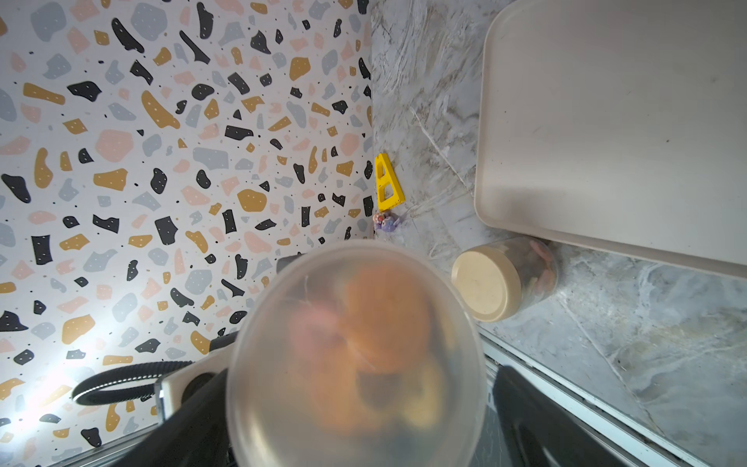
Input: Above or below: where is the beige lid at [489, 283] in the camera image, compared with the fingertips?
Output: In the camera image, the beige lid at [489, 283] is above the fingertips.
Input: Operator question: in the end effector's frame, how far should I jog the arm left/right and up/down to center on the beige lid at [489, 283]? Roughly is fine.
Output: The alignment correction needed for the beige lid at [489, 283] in the gripper frame is 13cm right and 9cm down.
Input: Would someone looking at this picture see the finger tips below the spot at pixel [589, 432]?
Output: No.
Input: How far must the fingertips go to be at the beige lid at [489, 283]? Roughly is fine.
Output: The beige lid at [489, 283] is located 24cm from the end effector's fingertips.
